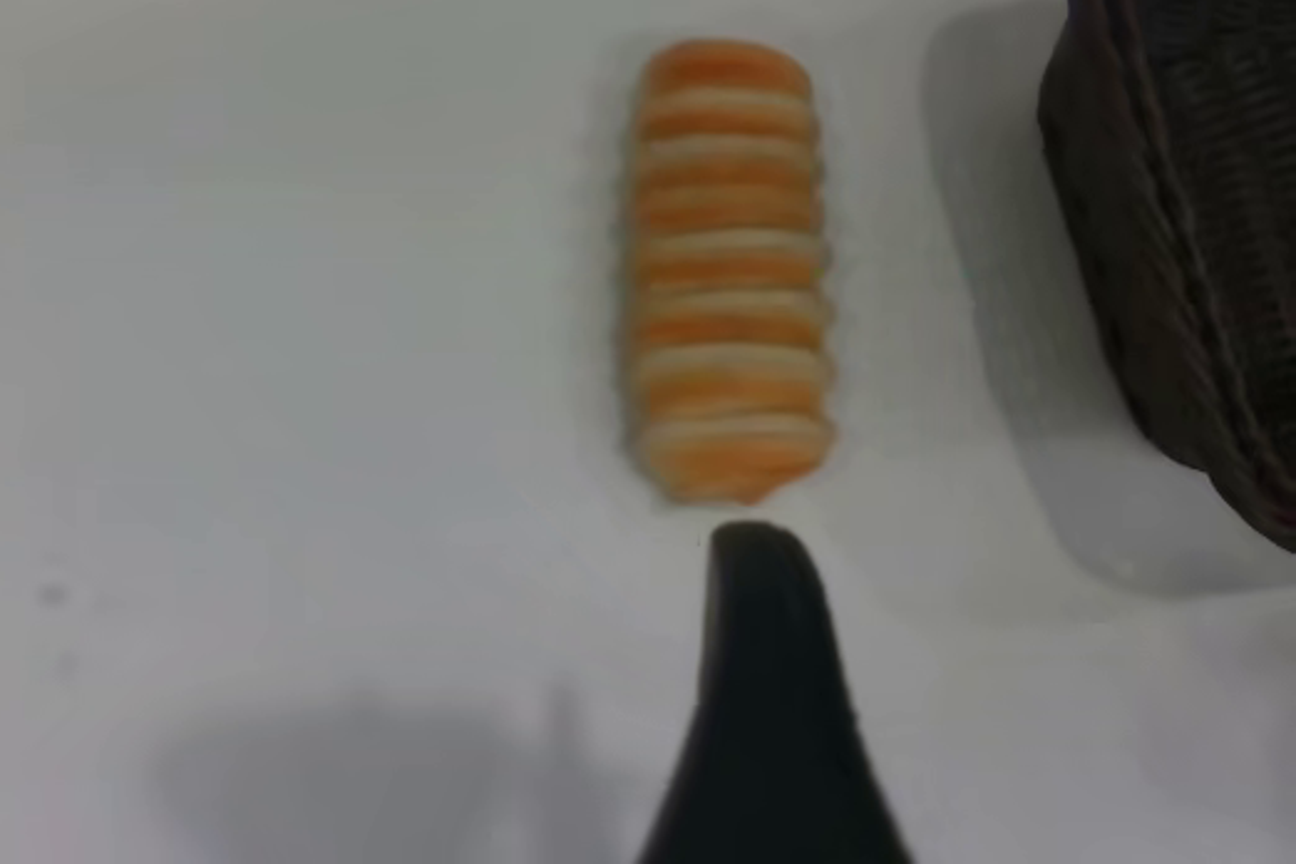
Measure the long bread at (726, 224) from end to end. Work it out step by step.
Actual span ≈ 14.8 cm
Edges: (726, 40), (726, 502)
Span in the image = 502 − 40 = 462 px
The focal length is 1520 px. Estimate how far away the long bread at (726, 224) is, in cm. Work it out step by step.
Depth = focal length × actual span / span in the image = 1520 × 14.8 / 462 = 48.7 cm
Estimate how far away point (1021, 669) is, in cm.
46.0
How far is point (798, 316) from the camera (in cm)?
45.4
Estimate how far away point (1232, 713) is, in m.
0.458
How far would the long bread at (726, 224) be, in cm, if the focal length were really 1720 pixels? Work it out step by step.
Depth = focal length × actual span / span in the image = 1720 × 14.8 / 462 = 55.1 cm
